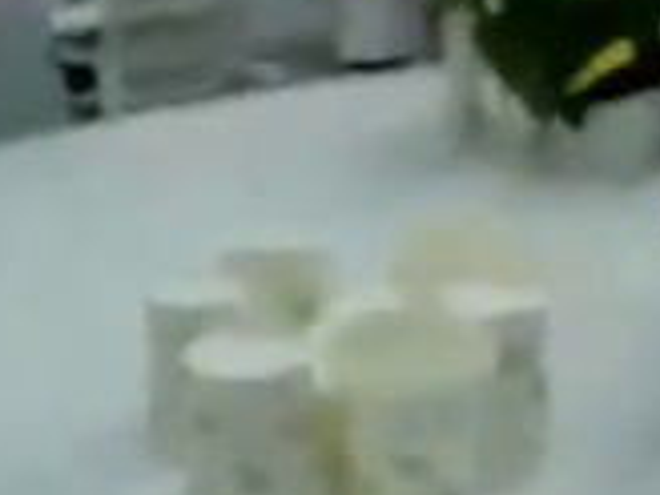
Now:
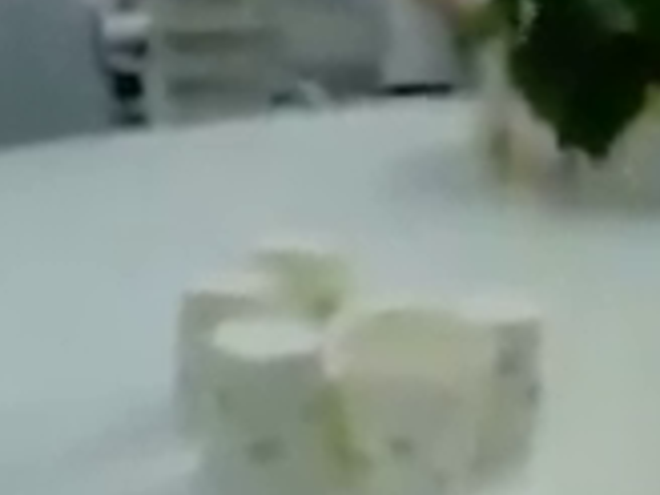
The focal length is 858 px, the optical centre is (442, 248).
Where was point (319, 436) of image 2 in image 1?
[310, 456]
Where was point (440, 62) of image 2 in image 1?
[402, 35]
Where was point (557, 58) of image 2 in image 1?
[528, 25]
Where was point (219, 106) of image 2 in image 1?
[175, 94]
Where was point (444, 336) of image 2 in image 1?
[441, 336]
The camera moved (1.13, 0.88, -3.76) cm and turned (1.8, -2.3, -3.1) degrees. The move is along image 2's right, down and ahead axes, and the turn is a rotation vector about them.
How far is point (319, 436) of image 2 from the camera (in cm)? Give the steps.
Same point in image 1: (310, 456)
Lens distortion: small
Without the rotation = (310, 456) rotated by (-1.8, 2.3, 3.1) degrees = (332, 477)
Parallax in y = 477 − 436 = 41 px
Pixels from centre = 477 − 248 = 229 px
Depth = (focal length × move down − pixels from centre × move ahead) / parallax = (858 × 0.88 − 229 × (-3.76)) / 41 = (755.04 − (-861.04)) / 41 = 1616.08 / 41 = 39.4 cm
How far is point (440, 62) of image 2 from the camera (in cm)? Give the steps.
Same point in image 1: (402, 35)
Lens distortion: small
Without the rotation = (402, 35) rotated by (-1.8, 2.3, 3.1) degrees = (447, 63)
Parallax in x = 447 − 440 = 7 px, too small to triangulate
Estimated depth ≈ 176.5 cm
